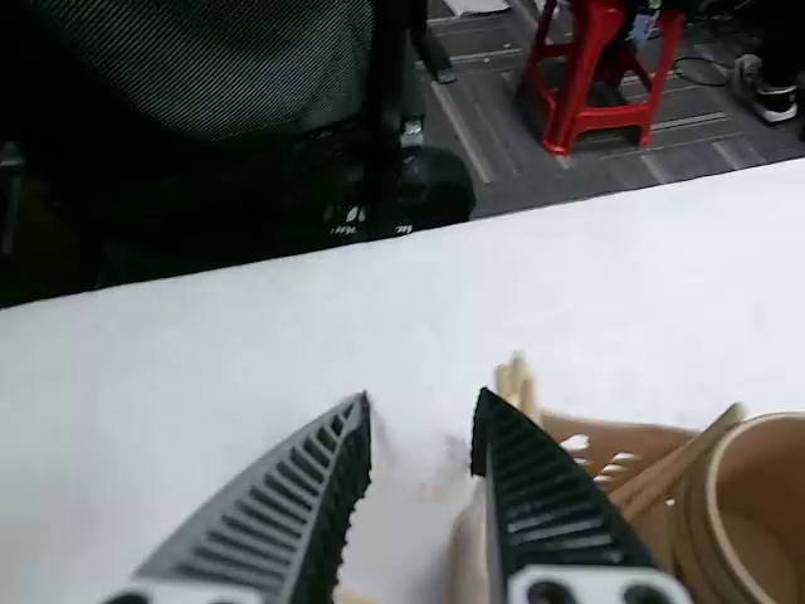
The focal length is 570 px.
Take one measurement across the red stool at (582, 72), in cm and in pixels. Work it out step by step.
Real size ≈ 37.2 cm
Edge pixels: (529, 57), (660, 95)
Size in the image = √((660 - 529)² + (95 - 57)²) = 136 px
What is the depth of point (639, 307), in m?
0.43
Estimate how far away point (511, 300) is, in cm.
43.6
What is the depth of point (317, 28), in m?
0.54
